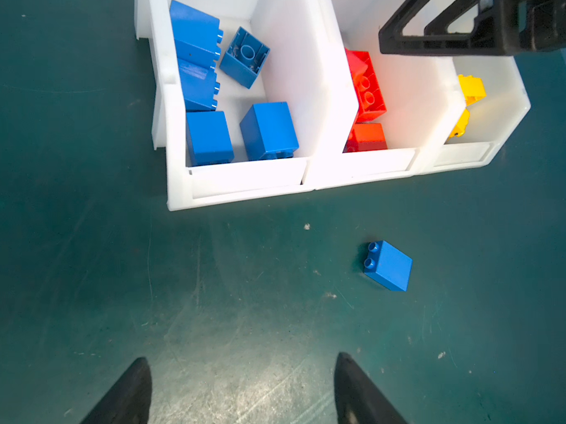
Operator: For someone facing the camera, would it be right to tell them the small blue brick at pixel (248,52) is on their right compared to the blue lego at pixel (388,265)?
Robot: yes
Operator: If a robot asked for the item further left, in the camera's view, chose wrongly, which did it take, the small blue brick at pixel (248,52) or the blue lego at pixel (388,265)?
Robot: the blue lego
